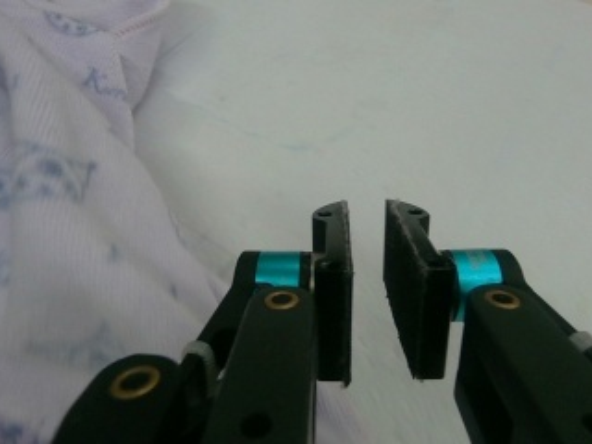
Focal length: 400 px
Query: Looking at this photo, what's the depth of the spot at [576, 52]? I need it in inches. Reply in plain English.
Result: The z-distance from the camera to the spot at [576, 52] is 8.7 inches.
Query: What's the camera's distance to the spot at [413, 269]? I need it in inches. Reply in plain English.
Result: From where the picture was taken, the spot at [413, 269] is about 3.2 inches away.
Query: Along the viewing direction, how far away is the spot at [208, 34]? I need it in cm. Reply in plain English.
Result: The spot at [208, 34] appears at a camera distance of 26.2 centimeters.
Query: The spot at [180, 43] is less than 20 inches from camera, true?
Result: Yes.
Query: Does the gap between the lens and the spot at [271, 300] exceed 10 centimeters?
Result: No.
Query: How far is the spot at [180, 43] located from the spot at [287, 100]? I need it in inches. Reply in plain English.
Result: Going straight from the spot at [180, 43] to the spot at [287, 100] covers 3.6 inches.
